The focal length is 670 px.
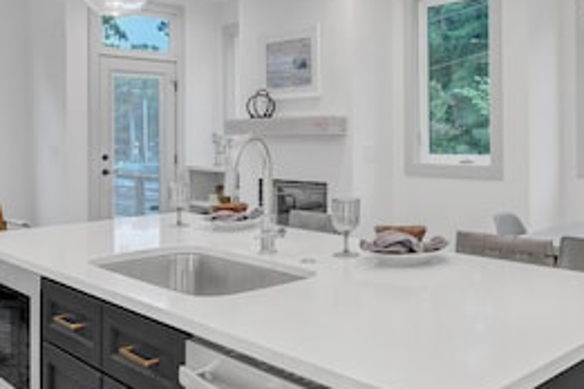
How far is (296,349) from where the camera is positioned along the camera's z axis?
4.24 ft

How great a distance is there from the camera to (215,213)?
2.82 m

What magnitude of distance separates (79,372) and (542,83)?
3.56 m

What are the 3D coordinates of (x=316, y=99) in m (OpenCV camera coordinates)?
(0.21, -0.76, 5.26)

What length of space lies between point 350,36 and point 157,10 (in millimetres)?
2616

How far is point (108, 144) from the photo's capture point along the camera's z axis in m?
6.58

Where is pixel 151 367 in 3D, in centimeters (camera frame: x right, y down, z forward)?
(-33, 41, 170)

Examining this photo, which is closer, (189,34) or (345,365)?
(345,365)

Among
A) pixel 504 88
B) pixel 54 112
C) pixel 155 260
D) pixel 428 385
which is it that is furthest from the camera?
pixel 54 112

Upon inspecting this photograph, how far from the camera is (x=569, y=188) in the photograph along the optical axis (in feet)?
15.1

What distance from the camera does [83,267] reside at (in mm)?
2095

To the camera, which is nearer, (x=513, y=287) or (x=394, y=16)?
(x=513, y=287)

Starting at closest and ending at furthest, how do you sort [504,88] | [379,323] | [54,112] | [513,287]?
[379,323]
[513,287]
[504,88]
[54,112]

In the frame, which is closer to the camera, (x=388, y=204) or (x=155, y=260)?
(x=155, y=260)

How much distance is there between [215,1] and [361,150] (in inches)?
115

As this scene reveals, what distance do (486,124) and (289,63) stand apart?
171cm

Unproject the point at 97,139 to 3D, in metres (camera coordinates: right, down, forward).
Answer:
(-1.78, -0.54, 6.49)

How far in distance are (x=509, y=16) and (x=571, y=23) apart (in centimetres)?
53

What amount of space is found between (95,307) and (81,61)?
4.73 m

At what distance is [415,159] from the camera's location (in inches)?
204

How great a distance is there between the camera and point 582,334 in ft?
4.29

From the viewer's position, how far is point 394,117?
5.25 meters

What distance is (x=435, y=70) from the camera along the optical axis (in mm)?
5076
